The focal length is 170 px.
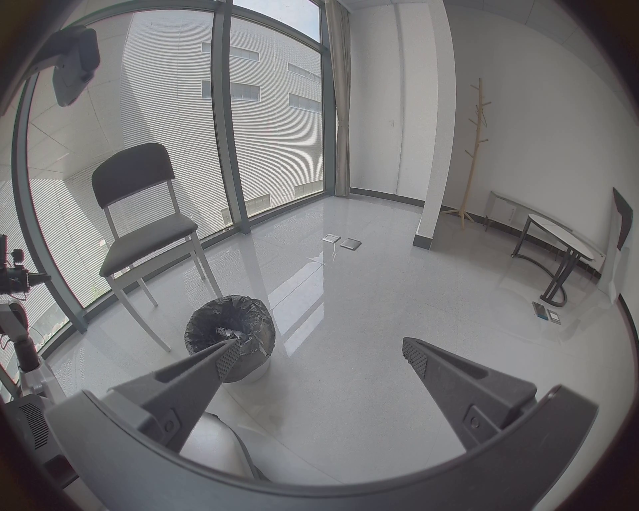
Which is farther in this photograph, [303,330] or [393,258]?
[393,258]

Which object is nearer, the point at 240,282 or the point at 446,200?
the point at 240,282

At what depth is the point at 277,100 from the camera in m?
1.343

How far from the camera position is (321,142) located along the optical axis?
6.860ft

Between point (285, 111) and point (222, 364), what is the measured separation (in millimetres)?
2127

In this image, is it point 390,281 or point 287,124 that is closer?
point 390,281

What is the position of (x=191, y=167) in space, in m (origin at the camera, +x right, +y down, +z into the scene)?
(-0.954, -0.656, 1.018)

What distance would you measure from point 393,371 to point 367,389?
0.116 meters

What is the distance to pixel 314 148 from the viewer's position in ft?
6.667

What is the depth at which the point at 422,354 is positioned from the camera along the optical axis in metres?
0.071

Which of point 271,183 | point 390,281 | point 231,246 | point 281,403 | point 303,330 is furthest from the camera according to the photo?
point 271,183

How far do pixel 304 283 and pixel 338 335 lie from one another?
356mm

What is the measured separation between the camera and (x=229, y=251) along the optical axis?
1.199m

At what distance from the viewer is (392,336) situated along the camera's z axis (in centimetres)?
63.7

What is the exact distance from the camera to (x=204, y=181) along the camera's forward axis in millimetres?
1138

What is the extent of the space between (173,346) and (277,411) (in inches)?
21.28

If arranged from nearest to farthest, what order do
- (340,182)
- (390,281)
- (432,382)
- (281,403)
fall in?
(432,382) → (281,403) → (390,281) → (340,182)

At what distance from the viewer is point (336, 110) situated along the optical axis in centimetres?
182.7

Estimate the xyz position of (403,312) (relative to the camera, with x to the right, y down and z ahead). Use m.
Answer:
(0.391, 0.264, 0.732)

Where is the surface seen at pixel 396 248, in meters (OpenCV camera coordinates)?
(0.566, -0.052, 1.203)

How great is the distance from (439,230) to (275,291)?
1590mm

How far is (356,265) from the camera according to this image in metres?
1.044

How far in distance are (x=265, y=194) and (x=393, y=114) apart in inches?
75.22
